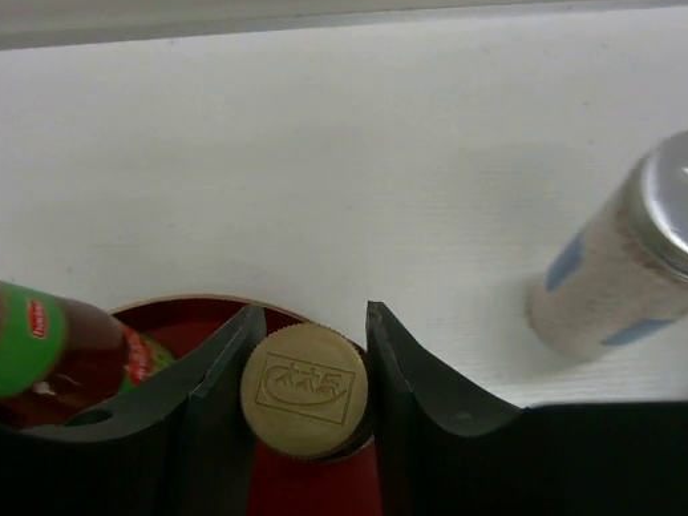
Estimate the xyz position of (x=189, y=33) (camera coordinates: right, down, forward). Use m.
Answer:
(-0.127, -0.183, 0.419)

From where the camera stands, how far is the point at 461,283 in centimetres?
33.1

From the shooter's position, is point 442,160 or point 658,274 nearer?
point 658,274

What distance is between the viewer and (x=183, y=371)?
94 millimetres

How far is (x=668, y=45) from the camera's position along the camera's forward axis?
1.283 ft

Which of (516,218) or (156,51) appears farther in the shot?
(156,51)

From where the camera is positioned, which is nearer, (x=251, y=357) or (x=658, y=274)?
(x=251, y=357)

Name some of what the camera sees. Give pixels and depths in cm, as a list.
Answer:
- cream cylinder (631, 262): 20.4 cm
- green bottle (4, 330): 16.6 cm
- tan-capped bottle (302, 391): 9.9 cm
- dark-red tray (179, 309): 31.3 cm

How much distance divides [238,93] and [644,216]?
29.9 cm

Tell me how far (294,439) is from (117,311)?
243mm

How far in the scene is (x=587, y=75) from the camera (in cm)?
38.4

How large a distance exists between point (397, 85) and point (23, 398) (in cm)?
31.2

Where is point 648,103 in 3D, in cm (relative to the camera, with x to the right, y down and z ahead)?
(21.8, -11.1, 37.3)

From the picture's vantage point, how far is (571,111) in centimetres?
37.4

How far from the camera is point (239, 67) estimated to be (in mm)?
401

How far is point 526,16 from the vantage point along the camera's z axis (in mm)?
408

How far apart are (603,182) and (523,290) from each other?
0.320 feet

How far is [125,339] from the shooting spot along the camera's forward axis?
238 millimetres
